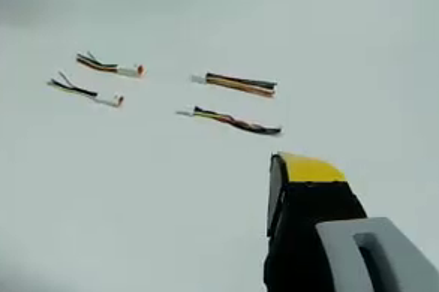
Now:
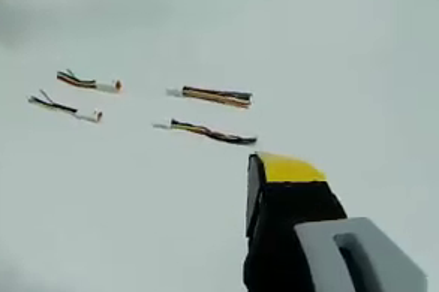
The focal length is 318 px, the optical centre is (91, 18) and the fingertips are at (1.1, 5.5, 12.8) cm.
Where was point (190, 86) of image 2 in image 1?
[214, 73]
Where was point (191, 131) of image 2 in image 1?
[214, 119]
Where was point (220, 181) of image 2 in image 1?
[242, 173]
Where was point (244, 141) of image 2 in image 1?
[269, 131]
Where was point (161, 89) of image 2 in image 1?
[184, 74]
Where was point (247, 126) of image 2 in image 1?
[272, 116]
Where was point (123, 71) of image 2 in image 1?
[144, 55]
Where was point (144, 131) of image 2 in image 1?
[166, 117]
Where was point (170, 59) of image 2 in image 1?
[192, 44]
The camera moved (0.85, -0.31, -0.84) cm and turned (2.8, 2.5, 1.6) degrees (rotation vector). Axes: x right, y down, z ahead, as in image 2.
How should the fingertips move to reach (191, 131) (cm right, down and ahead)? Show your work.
Match in image 1: (214, 119)
Lens distortion: too large to triangulate
Estimated depth ≈ 25.4 cm
Right of the camera ≈ 8.6 cm
Down from the camera ≈ 9.8 cm
Offset = (right, down, depth) − fingertips = (8.6, 9.8, 25.4) − (1.1, 5.5, 12.8) = (7.5, 4.3, 12.6) cm
Between the fingers? no
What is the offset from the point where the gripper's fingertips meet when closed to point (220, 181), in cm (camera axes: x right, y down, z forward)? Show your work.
Match in image 1: (242, 173)
Lens distortion: too large to triangulate
Estimated depth ≈ 20.1 cm
Right of the camera ≈ 9.7 cm
Down from the camera ≈ 12.2 cm
Offset = (right, down, depth) − fingertips = (9.7, 12.2, 20.1) − (1.1, 5.5, 12.8) = (8.6, 6.7, 7.3) cm
Between the fingers? no
